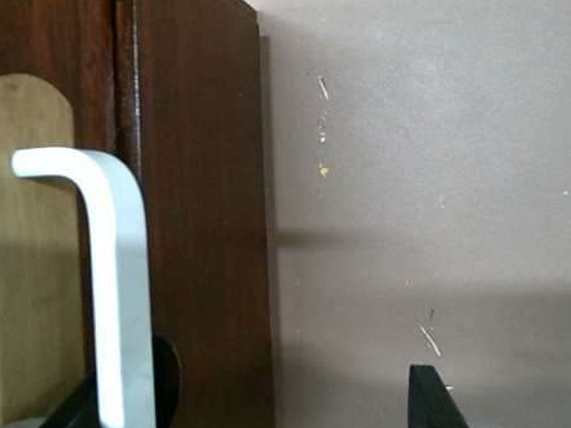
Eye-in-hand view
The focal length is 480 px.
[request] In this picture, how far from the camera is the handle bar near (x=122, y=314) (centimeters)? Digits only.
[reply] 11.9
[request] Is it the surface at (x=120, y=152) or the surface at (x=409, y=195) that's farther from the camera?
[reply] surface at (x=409, y=195)
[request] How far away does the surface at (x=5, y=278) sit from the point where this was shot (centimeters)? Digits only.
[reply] 12.3
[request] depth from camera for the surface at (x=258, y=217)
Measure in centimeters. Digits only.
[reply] 25.5
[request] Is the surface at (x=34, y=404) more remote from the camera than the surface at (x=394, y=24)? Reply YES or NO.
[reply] NO
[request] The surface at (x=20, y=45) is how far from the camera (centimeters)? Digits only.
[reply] 12.9
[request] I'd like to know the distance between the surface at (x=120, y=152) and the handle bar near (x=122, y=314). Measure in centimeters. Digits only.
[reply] 6.5
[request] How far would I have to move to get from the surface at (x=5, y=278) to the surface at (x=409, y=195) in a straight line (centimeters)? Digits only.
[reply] 18.0
